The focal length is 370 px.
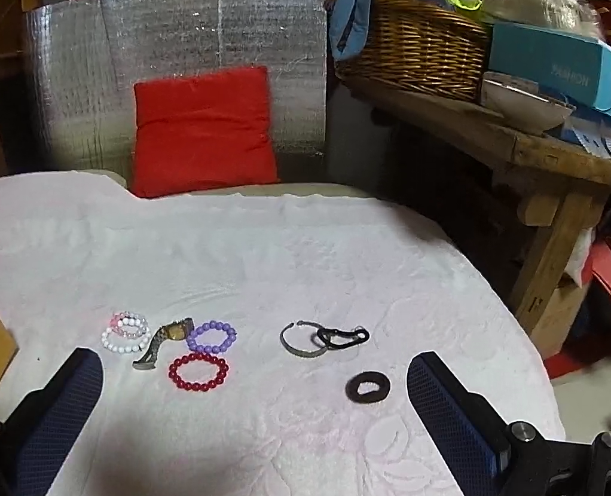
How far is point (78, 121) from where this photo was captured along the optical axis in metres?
1.007

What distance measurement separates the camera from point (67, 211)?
0.676 metres

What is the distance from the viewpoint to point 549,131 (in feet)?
1.621

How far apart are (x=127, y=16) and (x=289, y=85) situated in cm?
56.5

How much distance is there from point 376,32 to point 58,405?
0.838 metres

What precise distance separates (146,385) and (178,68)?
97.5cm

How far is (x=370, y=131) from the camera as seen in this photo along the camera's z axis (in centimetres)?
121.3

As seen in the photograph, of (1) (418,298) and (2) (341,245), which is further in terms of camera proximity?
(2) (341,245)

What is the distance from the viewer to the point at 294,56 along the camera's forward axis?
103.5 centimetres

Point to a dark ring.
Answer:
[367, 386]

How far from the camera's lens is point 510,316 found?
20.23 inches

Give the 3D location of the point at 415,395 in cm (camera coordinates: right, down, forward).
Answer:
(3.5, 4.6, 10.6)

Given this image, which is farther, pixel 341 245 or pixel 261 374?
pixel 341 245

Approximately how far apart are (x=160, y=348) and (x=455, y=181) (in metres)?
0.917

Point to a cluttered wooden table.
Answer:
(605, 176)

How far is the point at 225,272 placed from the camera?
559 mm

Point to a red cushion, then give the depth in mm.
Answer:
(204, 128), 964 mm

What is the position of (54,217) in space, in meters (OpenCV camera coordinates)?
(-0.537, -0.065, 0.662)

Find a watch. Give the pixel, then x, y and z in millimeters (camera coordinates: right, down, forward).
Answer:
[177,331], at (-161, 107, 440)

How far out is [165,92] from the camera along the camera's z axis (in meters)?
0.975

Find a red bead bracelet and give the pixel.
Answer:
(198, 372)

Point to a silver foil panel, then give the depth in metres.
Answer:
[186,51], 0.972 metres
